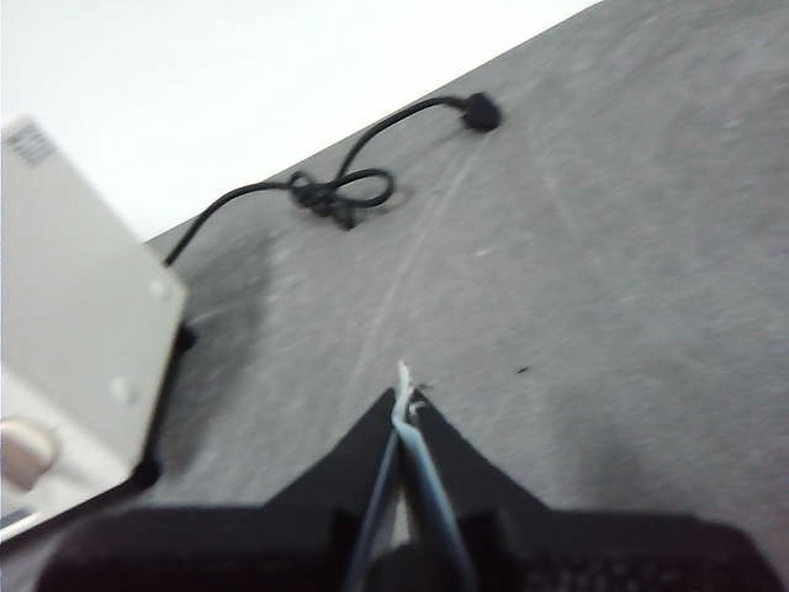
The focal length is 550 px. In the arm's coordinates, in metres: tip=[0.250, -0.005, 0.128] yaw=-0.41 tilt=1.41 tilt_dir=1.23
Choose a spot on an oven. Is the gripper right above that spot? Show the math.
Oven: at (74, 358)
Going straight down, the gripper lands: below the image
Offset right in the image: about -0.205 m
Offset up in the image: about 0.142 m
Image right, in the arm's axes = (cos(yaw), sin(yaw)) = (cos(-0.41), sin(-0.41)) = (0.917, -0.399)
Image up, in the arm's axes = (-sin(yaw), cos(yaw)) = (0.399, 0.917)
Move = offset right * image right + offset up * image up = -0.205 * (0.917, -0.399) + 0.142 * (0.399, 0.917) = (-0.131, 0.212) m
Goal = tip + move = (0.250, -0.005) + (-0.131, 0.212) = (0.119, 0.207) m
Distance to move = sqrt((-0.131)^2 + 0.212^2) = 0.249 m
Lined up (within 0.02 m)? 0.249 >= 0.02, so no
